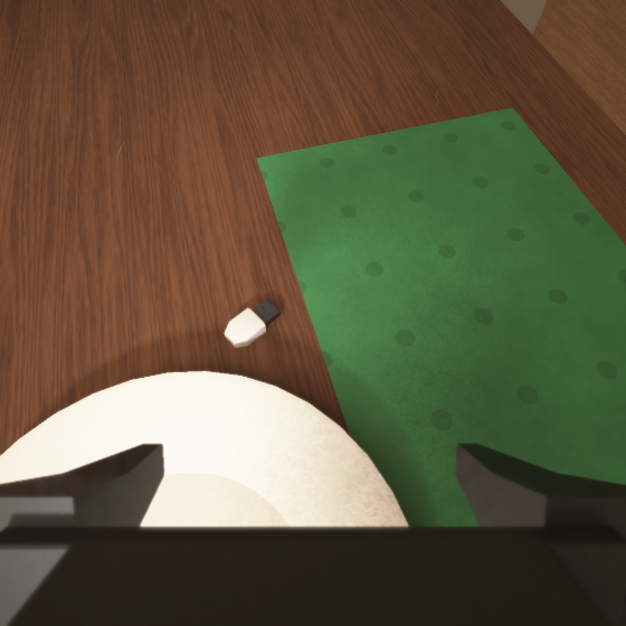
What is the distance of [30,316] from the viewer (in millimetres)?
254

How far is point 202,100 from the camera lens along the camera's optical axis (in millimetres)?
354

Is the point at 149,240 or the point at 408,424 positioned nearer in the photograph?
the point at 408,424

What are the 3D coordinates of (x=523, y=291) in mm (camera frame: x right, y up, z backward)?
(127, 13, -264)

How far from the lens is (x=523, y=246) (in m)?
0.281

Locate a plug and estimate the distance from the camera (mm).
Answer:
[250,324], 242 mm

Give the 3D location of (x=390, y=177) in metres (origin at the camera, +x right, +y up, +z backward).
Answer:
(0.055, 0.096, -0.311)

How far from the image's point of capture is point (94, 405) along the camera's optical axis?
0.678 ft

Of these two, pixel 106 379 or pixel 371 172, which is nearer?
pixel 106 379

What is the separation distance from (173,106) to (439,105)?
0.212 m

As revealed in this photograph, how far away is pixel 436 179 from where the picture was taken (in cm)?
31.1

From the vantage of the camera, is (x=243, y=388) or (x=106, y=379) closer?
(x=243, y=388)

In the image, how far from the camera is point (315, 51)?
1.276 ft

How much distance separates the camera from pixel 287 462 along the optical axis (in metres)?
0.203

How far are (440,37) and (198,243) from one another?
306mm

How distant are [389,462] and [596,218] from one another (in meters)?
0.218

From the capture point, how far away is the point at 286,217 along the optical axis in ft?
0.958

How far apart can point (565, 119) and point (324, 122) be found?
0.189m
